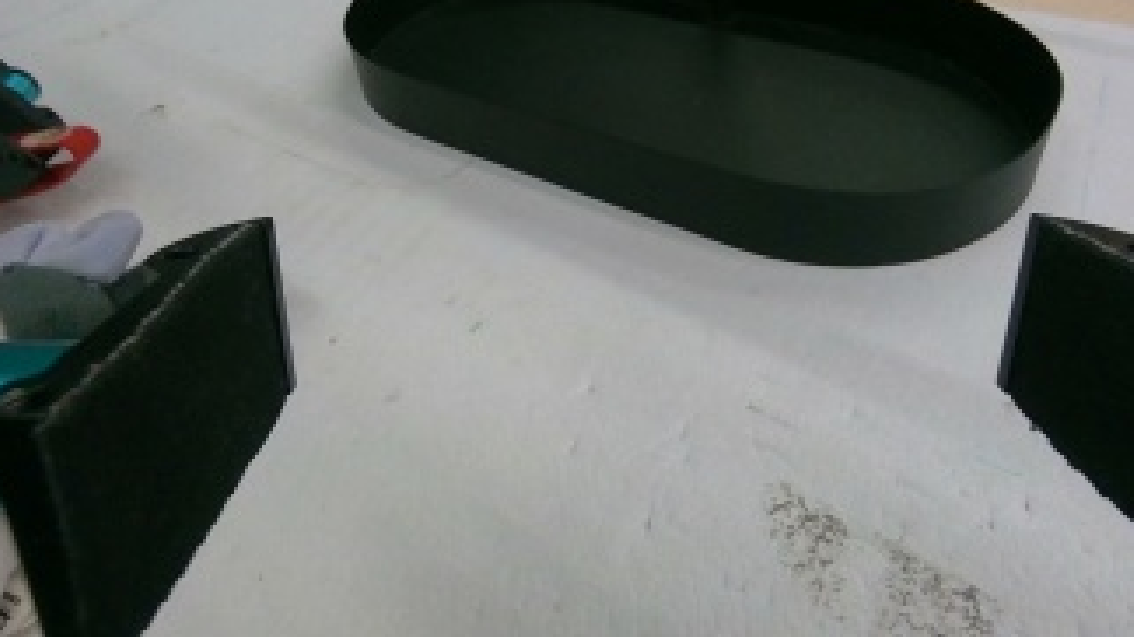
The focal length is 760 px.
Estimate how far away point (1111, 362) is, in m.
0.072
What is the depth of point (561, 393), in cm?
20.8
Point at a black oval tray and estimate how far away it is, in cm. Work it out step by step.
Pixel: (803, 106)
Edge pixels: (347, 20), (1037, 158)
Size in pixels = √((1037 - 347)² + (158 - 20)²) = 704 px
True size ≈ 28.4 cm
Distance from the camera = focal length × true size / size in pixels = 760 × 28.4 / 704 = 30.7 cm
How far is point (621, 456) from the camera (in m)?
0.192
